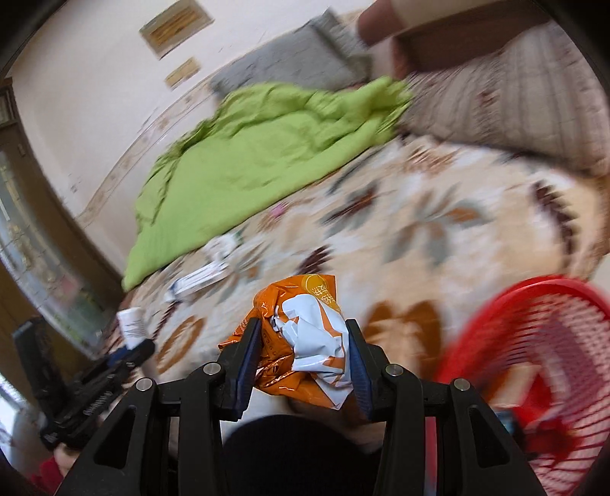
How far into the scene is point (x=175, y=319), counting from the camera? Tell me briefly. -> Along the camera's viewing axis, point (x=175, y=319) is 17.8 inches out.
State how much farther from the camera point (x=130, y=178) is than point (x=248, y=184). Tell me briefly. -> Behind point (x=248, y=184), at a greater camera distance, sits point (x=130, y=178), by 9.7 inches.
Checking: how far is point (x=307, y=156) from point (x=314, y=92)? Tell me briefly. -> The estimated distance from point (x=314, y=92) to point (x=307, y=156) is 9.5 inches.
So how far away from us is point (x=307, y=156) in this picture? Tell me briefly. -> Point (x=307, y=156) has a depth from the camera of 26.8 inches.
